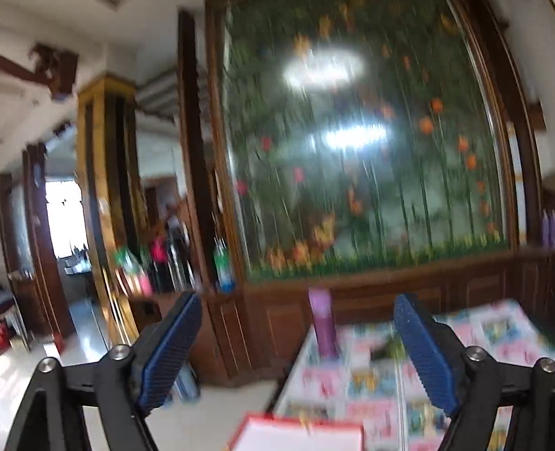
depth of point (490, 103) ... 4 feet.
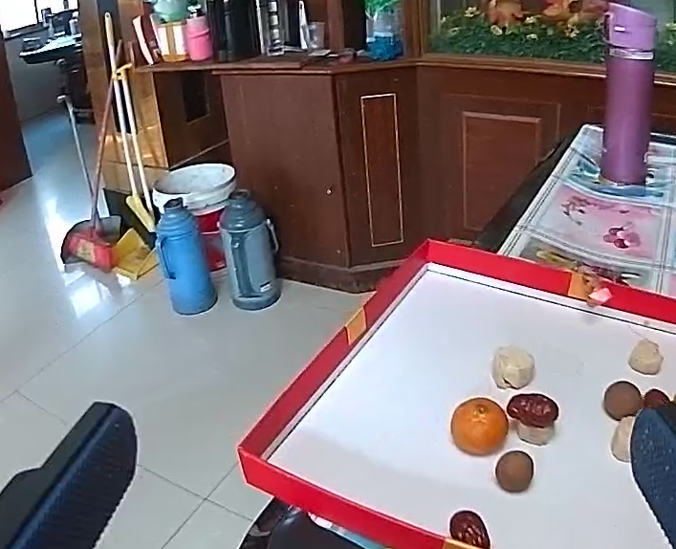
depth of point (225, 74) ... 6 feet.
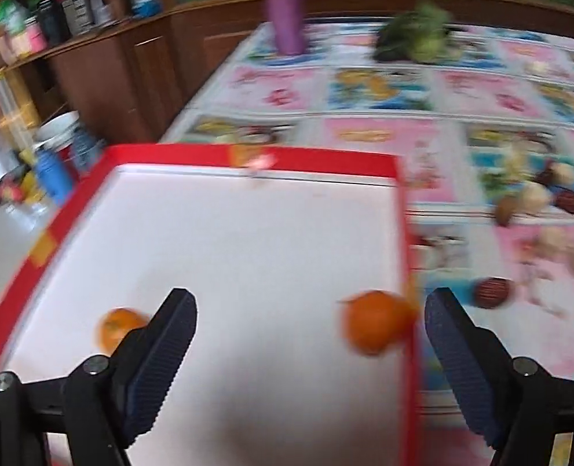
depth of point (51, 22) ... 4 feet.
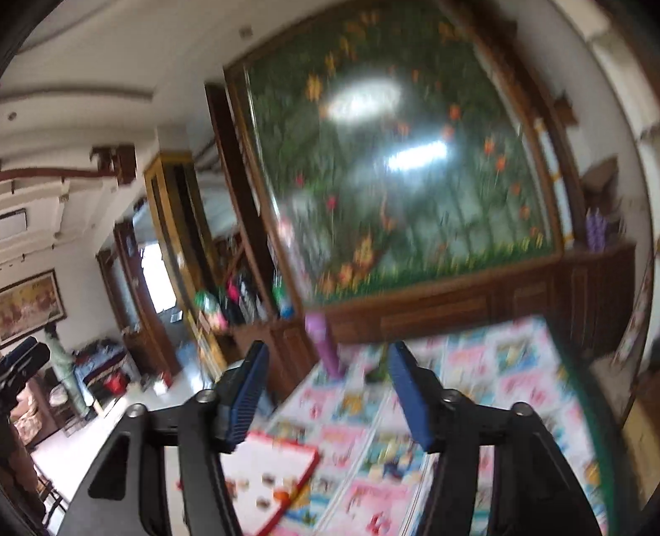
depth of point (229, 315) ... 6 feet.
